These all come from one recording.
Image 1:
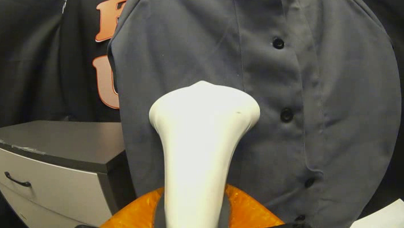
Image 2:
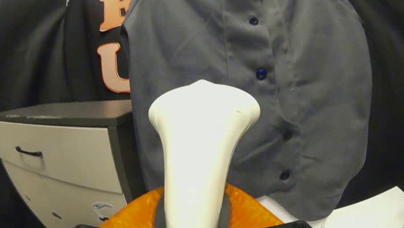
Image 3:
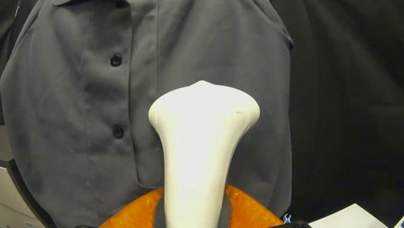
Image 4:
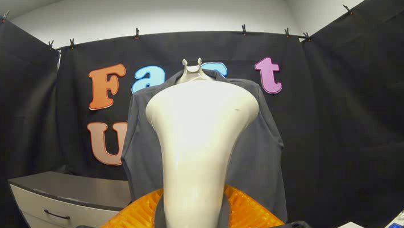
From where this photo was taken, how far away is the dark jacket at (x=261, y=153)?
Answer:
466 mm
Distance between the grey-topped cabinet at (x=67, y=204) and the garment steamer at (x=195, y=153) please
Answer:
555 mm
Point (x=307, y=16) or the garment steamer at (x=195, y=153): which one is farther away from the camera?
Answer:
Point (x=307, y=16)
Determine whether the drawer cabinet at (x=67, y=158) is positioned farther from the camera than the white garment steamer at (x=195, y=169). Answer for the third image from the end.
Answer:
Yes
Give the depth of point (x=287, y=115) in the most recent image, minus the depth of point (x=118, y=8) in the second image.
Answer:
334 mm
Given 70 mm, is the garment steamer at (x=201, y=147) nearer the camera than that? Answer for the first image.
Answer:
No
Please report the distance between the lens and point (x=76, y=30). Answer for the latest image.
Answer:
1501 mm
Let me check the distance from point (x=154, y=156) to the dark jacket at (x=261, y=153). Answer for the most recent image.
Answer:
280 mm
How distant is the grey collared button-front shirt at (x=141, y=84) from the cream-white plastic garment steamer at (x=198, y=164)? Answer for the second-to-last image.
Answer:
131 mm
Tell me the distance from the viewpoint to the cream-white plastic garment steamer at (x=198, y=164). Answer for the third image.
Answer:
115 mm
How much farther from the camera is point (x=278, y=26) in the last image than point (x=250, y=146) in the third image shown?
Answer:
1670 mm
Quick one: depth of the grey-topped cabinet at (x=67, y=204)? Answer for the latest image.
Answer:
384 mm
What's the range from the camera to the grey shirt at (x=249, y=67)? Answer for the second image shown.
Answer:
249 mm
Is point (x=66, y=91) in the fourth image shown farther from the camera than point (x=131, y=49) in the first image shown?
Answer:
Yes
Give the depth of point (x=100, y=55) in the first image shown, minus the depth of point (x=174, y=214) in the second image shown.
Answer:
741 mm
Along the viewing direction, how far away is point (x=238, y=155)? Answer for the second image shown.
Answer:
258 mm
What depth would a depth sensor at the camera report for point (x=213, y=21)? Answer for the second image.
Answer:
251 mm
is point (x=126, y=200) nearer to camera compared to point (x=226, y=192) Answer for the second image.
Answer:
No
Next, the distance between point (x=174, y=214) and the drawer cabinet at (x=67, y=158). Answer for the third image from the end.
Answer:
293 mm
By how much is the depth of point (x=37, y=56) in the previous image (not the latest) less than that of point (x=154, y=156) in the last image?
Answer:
290 mm
